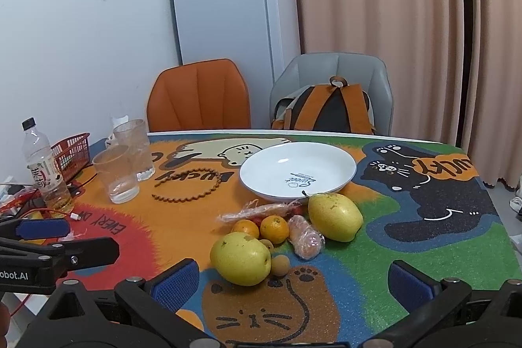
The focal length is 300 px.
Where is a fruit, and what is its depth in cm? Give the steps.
Position in the image: (238, 256)
Edge pixels: (218, 240), (264, 278)
Size in the image = √((264 - 218)² + (278 - 240)²) = 60 px
Real size ≈ 7.0 cm
Depth = focal length × real size / size in the image = 300 × 7.0 / 60 = 35.0 cm
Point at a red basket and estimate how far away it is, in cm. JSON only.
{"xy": [71, 155], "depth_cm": 65.5}
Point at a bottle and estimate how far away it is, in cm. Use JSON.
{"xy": [56, 185], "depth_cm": 47.7}
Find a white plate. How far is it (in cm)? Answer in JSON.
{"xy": [282, 171], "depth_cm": 57.1}
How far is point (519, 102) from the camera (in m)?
1.378
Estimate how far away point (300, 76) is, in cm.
109.2
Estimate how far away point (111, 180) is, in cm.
50.4
